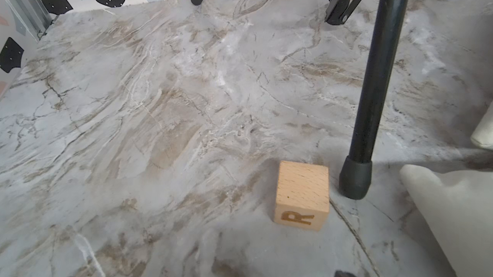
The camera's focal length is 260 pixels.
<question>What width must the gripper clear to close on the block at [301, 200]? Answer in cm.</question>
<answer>2.9</answer>
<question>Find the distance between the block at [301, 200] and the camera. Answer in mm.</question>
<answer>151</answer>
